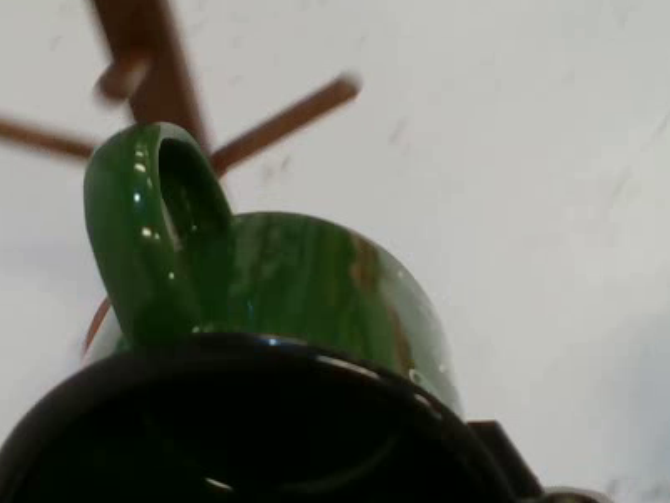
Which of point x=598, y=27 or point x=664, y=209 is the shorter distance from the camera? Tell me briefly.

The closer one is point x=664, y=209.

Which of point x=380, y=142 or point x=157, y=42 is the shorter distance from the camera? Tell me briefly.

The closer one is point x=157, y=42.

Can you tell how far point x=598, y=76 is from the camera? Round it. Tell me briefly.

23 in, roughly.

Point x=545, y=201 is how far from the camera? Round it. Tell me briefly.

It's roughly 21 in from the lens.

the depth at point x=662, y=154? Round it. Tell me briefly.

Its depth is about 21 in.

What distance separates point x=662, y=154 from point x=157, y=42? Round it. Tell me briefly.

~13 in

